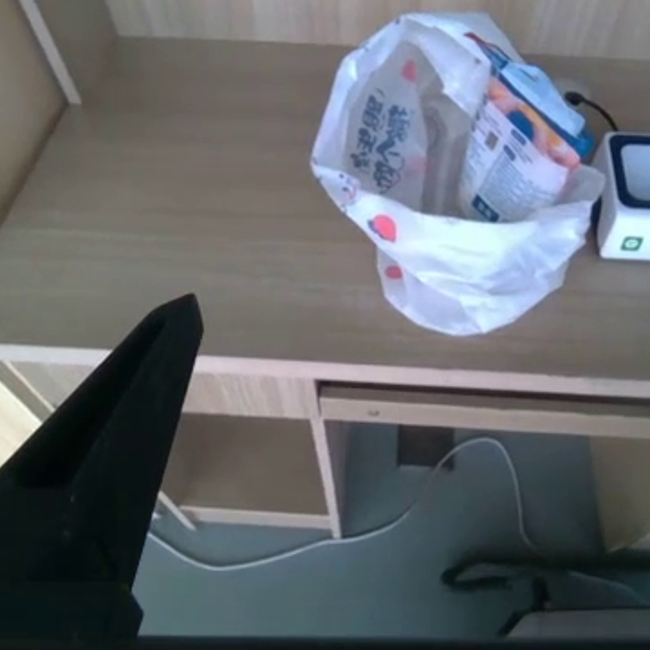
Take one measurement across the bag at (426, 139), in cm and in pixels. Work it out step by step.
Real size ≈ 27.4 cm
Edges: (361, 45), (538, 300)
Size in the image = √((538 − 361)² + (300 − 45)²) = 310 px
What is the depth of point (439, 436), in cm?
120.5
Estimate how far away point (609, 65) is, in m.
0.744
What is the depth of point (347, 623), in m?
1.025
